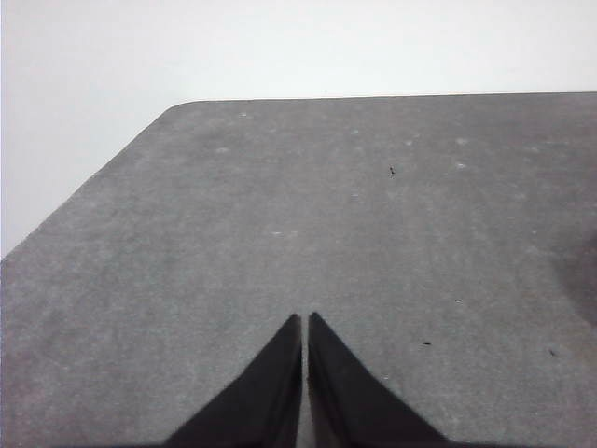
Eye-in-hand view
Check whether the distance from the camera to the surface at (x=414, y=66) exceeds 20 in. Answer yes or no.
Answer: yes
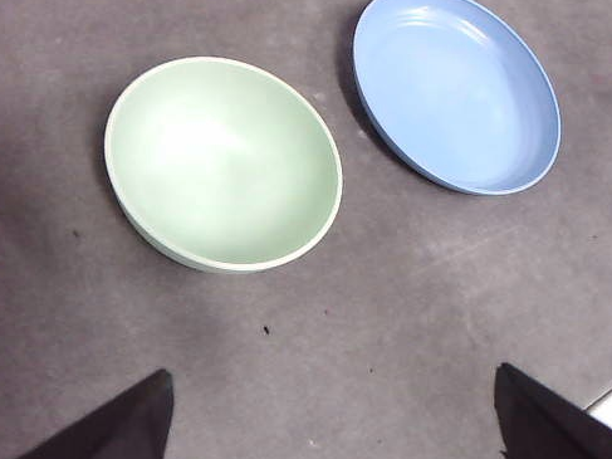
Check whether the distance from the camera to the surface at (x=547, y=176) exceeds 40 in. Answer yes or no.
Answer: no
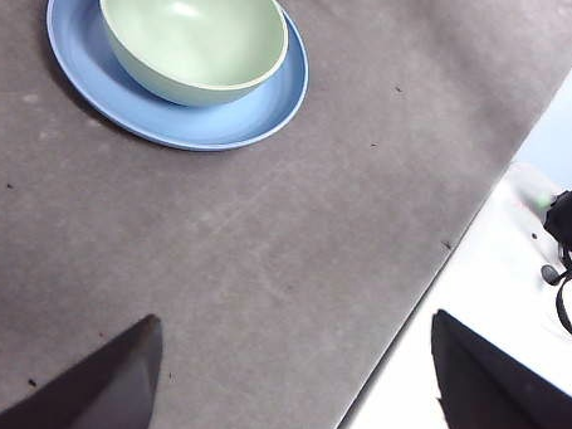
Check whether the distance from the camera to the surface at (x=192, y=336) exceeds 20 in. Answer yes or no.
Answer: no
